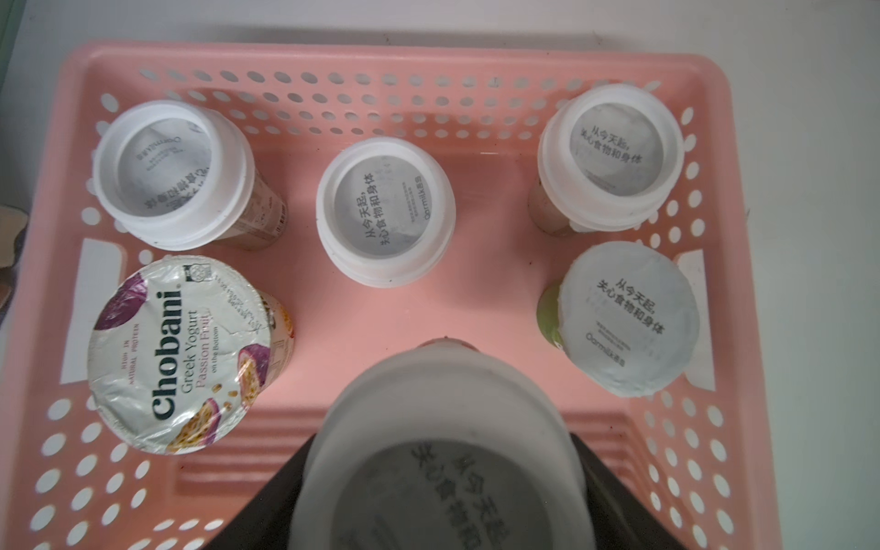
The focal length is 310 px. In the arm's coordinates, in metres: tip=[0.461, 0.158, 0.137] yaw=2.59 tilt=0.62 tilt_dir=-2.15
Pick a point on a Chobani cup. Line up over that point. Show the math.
Chobani cup: at (190, 346)
Going straight down, the gripper lands at: (437, 380)
Error right in the image ≈ -0.131 m
Error up in the image ≈ 0.024 m
Image right, in the arm's axes = (cos(yaw), sin(yaw)) = (cos(2.59), sin(2.59)) = (-0.852, 0.524)
Image up, in the arm's axes = (-sin(yaw), cos(yaw)) = (-0.524, -0.852)
Move = error right × image right + error up × image up = -0.131 × (-0.852, 0.524) + 0.024 × (-0.524, -0.852) = (0.099, -0.089) m
New position = tip + move = (0.461, 0.158) + (0.099, -0.089) = (0.560, 0.069) m
Distance to move = √(0.099² + (-0.089)²) = 0.133 m
Lined up already (within 0.02 m)? 0.133 ≥ 0.02, so no
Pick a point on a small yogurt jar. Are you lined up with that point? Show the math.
Small yogurt jar: at (386, 201)
Going straight down, the gripper lands at: (437, 380)
Error right in the image ≈ -0.028 m
Error up in the image ≈ 0.095 m
Image right, in the arm's axes = (cos(yaw), sin(yaw)) = (cos(2.59), sin(2.59)) = (-0.852, 0.524)
Image up, in the arm's axes = (-sin(yaw), cos(yaw)) = (-0.524, -0.852)
Move = error right × image right + error up × image up = -0.028 × (-0.852, 0.524) + 0.095 × (-0.524, -0.852) = (-0.026, -0.096) m
New position = tip + move = (0.461, 0.158) + (-0.026, -0.096) = (0.435, 0.062) m
Distance to move = √((-0.026)² + (-0.096)²) = 0.099 m
Lined up (within 0.02 m)? 0.099 ≥ 0.02, so no
